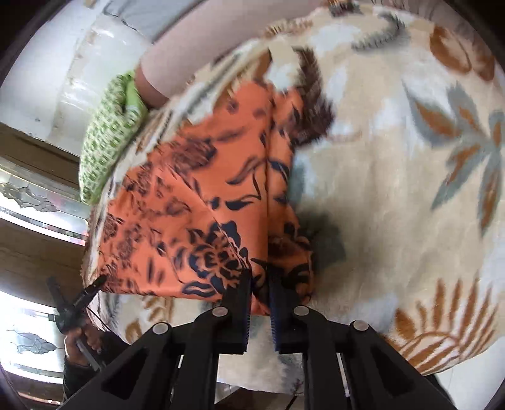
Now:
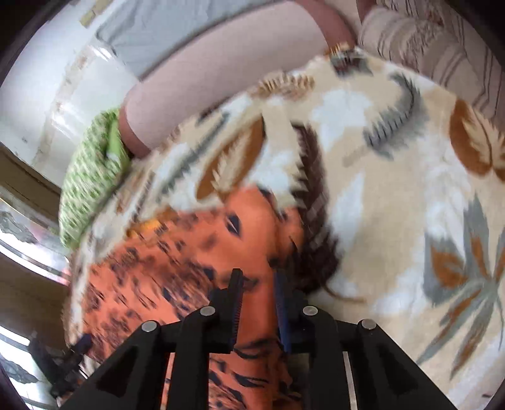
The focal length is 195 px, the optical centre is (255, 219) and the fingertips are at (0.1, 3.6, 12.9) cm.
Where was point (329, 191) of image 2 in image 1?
[323, 78]
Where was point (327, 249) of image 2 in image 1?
[324, 111]
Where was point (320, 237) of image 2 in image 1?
[317, 106]
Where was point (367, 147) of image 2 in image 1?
[353, 52]
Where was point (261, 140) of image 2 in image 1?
[268, 64]
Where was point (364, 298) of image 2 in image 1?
[360, 130]
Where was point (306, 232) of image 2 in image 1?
[306, 104]
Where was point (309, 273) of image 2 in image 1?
[310, 127]
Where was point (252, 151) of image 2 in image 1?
[260, 71]
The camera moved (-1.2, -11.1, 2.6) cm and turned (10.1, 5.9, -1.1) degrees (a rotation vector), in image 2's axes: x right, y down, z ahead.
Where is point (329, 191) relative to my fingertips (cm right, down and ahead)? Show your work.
Match in image 1: (323, 78)
Lens distortion: too large to triangulate
Depth ≈ 20.0 cm
Right of the camera ≈ 8.1 cm
Down from the camera ≈ -3.1 cm
Offset = (right, down, depth) − fingertips = (8.1, -3.1, 20.0) − (0.1, 3.6, 12.9) = (8.0, -6.7, 7.1) cm
Would the fingertips close on that exact spot? no
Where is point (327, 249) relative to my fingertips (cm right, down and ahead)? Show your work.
Match in image 1: (324, 111)
Lens distortion: too large to triangulate
Depth ≈ 17.4 cm
Right of the camera ≈ 6.9 cm
Down from the camera ≈ 2.9 cm
Offset = (right, down, depth) − fingertips = (6.9, 2.9, 17.4) − (0.1, 3.6, 12.9) = (6.8, -0.7, 4.5) cm
Would the fingertips close on that exact spot? no
